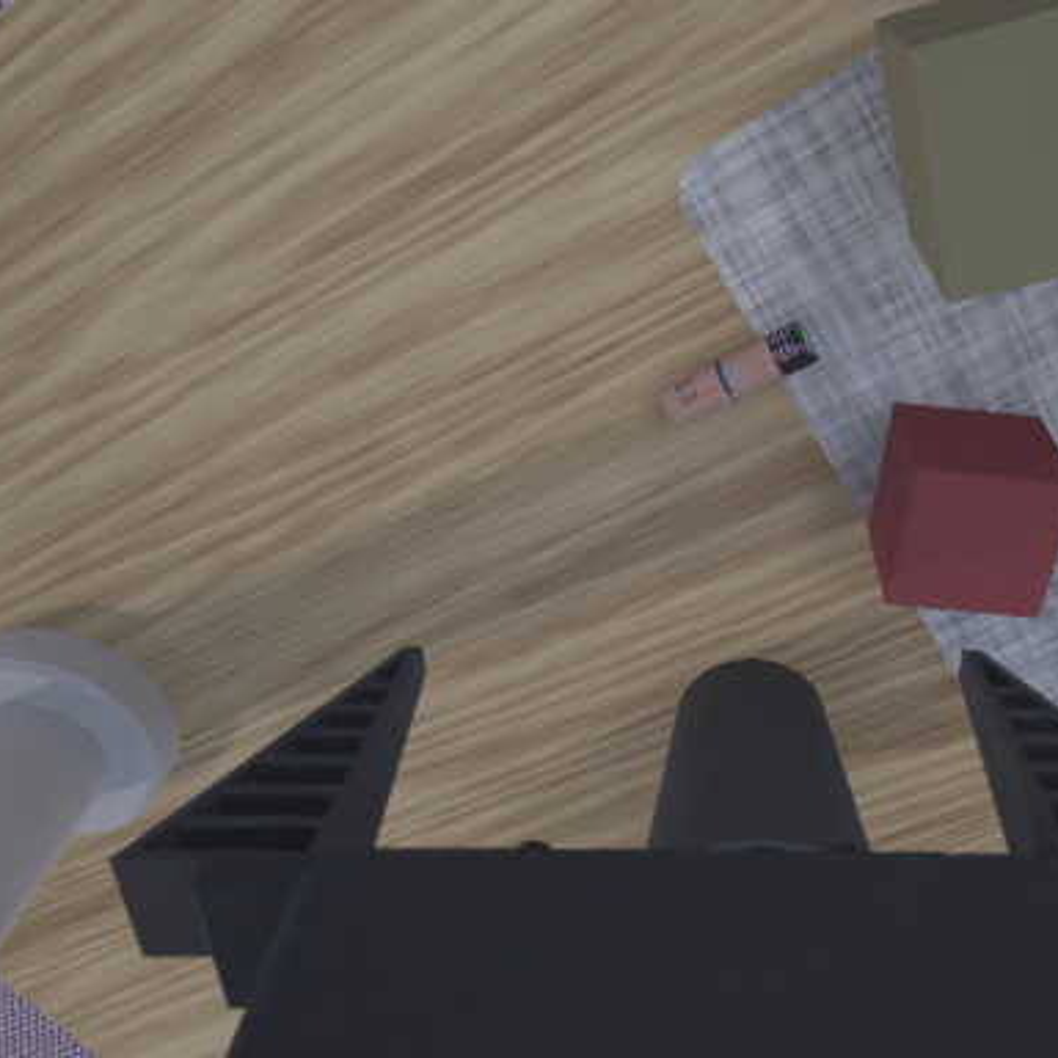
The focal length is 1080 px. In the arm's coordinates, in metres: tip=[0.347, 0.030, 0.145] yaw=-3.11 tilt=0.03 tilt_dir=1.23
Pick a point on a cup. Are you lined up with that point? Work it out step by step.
Cup: pixel (753, 767)
Going straight down, the gripper lands at: (700, 285)
Offset right in the picture ≈ 0.020 m
Offset up in the picture ≈ -0.138 m
Picture right, in the arm's axes = (cos(yaw), sin(yaw)) = (cos(-3.11), sin(-3.11)) = (-1.000, -0.032)
Picture up, in the arm's axes = (-sin(yaw), cos(yaw)) = (0.032, -1.000)
Move = offset right × picture right + offset up × picture up = 0.020 × (-1.000, -0.032) + (-0.138) × (0.032, -1.000) = (-0.024, 0.137) m
Target = tip + move = (0.347, 0.030) + (-0.024, 0.137) = (0.323, 0.167) m
Distance to move = √((-0.024)² + 0.137²) = 0.139 m
Lined up (within 0.02 m)? 0.139 ≥ 0.02, so no
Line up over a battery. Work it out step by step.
Battery: pixel (739, 373)
Going straight down, the gripper lands at: (700, 285)
Offset right in the picture ≈ 0.013 m
Offset up in the picture ≈ -0.022 m
Picture right, in the arm's axes = (cos(yaw), sin(yaw)) = (cos(-3.11), sin(-3.11)) = (-1.000, -0.032)
Picture up, in the arm's axes = (-sin(yaw), cos(yaw)) = (0.032, -1.000)
Move = offset right × picture right + offset up × picture up = 0.013 × (-1.000, -0.032) + (-0.022) × (0.032, -1.000) = (-0.014, 0.022) m
Target = tip + move = (0.347, 0.030) + (-0.014, 0.022) = (0.333, 0.052) m
Distance to move = √((-0.014)² + 0.022²) = 0.026 m
Lined up before moving (within 0.02 m)? 0.026 ≥ 0.02, so no
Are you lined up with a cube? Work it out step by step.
Cube: pixel (968, 511)
Going straight down, the gripper lands at: (700, 285)
Offset right in the picture ≈ 0.080 m
Offset up in the picture ≈ -0.052 m
Picture right, in the arm's axes = (cos(yaw), sin(yaw)) = (cos(-3.11), sin(-3.11)) = (-1.000, -0.032)
Picture up, in the arm's axes = (-sin(yaw), cos(yaw)) = (0.032, -1.000)
Move = offset right × picture right + offset up × picture up = 0.080 × (-1.000, -0.032) + (-0.052) × (0.032, -1.000) = (-0.082, 0.049) m
Target = tip + move = (0.347, 0.030) + (-0.082, 0.049) = (0.265, 0.079) m
Distance to move = √((-0.082)² + 0.049²) = 0.096 m
Lined up (within 0.02 m)? 0.096 ≥ 0.02, so no
